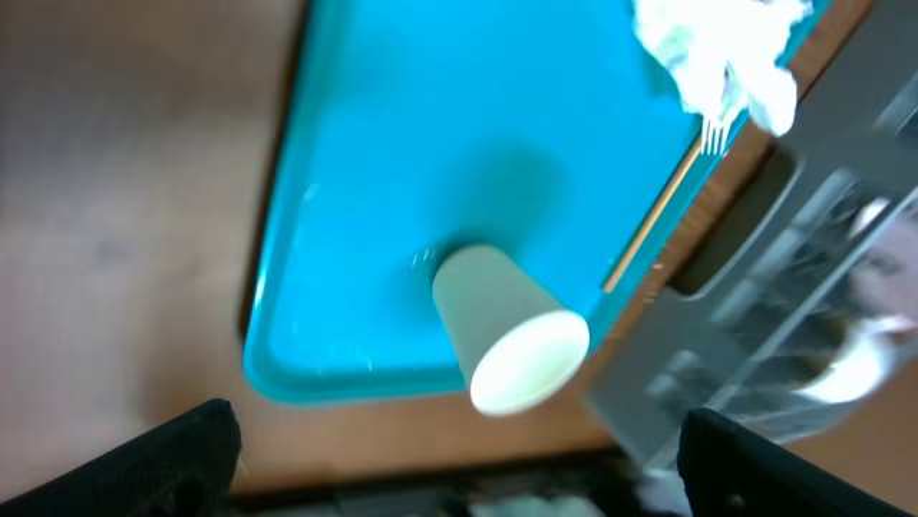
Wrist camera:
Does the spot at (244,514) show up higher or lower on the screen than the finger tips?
Lower
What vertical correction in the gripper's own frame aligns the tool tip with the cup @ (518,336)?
Down by 6.9 cm
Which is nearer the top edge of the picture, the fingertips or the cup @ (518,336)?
The cup @ (518,336)
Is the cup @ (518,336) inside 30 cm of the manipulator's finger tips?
Yes
